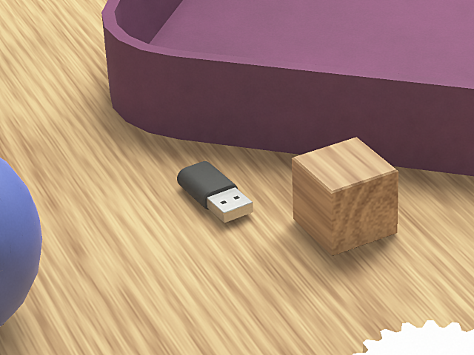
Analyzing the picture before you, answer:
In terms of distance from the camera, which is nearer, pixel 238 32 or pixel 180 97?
pixel 180 97

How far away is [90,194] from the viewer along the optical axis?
0.538 meters

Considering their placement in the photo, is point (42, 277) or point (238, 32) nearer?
point (42, 277)

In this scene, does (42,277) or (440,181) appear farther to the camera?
(440,181)

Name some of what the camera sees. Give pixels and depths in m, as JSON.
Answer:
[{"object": "plug", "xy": [214, 191], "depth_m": 0.522}]

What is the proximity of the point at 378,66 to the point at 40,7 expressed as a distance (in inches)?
6.54

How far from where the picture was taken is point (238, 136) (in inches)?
22.02

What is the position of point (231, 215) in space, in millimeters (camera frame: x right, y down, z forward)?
(-2, 13, 515)

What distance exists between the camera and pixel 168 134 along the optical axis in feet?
1.869

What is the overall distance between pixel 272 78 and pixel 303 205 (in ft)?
0.191

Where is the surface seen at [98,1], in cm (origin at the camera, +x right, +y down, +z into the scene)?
(-6.3, -8.1, 67.6)

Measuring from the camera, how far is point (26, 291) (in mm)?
452

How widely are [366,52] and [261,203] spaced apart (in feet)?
0.383

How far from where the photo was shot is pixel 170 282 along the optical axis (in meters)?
0.490

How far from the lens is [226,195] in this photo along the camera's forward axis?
522 millimetres

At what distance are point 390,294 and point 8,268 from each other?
0.125 m

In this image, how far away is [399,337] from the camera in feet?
1.425

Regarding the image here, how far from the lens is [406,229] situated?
1.674 feet
